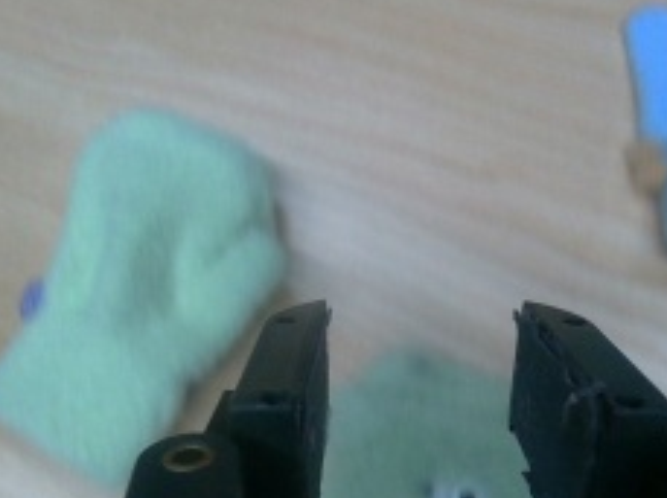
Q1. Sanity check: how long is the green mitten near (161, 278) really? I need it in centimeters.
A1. Around 10.6 centimeters, longest side.

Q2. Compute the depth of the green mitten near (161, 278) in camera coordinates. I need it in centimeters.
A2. The depth is 18.5 centimeters.

